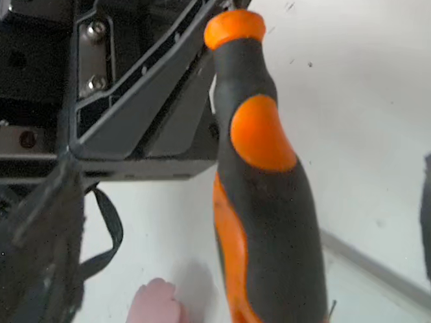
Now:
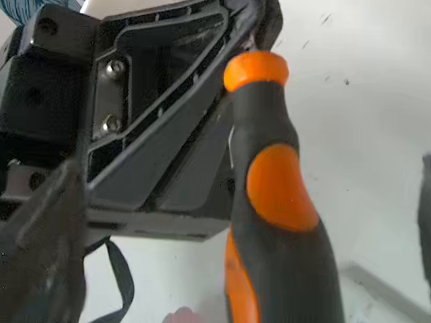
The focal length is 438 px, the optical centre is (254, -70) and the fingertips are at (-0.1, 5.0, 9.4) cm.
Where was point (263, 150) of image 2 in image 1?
[245, 102]
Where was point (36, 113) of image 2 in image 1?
[20, 76]
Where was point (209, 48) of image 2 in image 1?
[189, 8]
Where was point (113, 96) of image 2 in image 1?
[95, 56]
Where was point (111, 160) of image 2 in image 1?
[98, 117]
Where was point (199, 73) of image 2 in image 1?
[180, 32]
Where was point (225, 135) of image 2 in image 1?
[207, 87]
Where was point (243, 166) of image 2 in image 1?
[226, 117]
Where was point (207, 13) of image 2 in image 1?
out of view
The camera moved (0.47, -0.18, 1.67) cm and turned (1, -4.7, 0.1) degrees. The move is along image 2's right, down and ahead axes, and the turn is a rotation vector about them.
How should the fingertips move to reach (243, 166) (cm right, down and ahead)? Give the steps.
Same point in image 1: (226, 117)
Lens distortion: small
Corrected for the turn = (226, 117) rotated by (-1, 4.7, -0.1) degrees = (262, 126)
Shift in y = 126 - 166 = -40 px
Pixels from centre = 126 - (-70) = 196 px
Depth = (focal length * move down - pixels from centre * move ahead) / shift = (438 * (-0.18) - 196 * 1.67) / (-40) = (-78.84 - 327.32) / (-40) = -406.16 / (-40) = 10.2 cm
Right of the camera ≈ -0.3 cm
Down from the camera ≈ 5.2 cm
Offset = (right, down, depth) - fingertips = (-0.3, 5.2, 10.2) - (-0.1, 5.0, 9.4) = (-0.2, 0.2, 0.8) cm
Would the fingertips close on that exact spot? maybe
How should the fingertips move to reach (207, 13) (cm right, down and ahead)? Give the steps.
Same point in image 1: out of view, so can't triangulate
Depth ≈ 15.2 cm
Right of the camera ≈ -1.6 cm
Down from the camera ≈ 2.7 cm
Offset = (right, down, depth) - fingertips = (-1.6, 2.7, 15.2) - (-0.1, 5.0, 9.4) = (-1.5, -2.3, 5.8) cm
Would the fingertips close on that exact spot? no
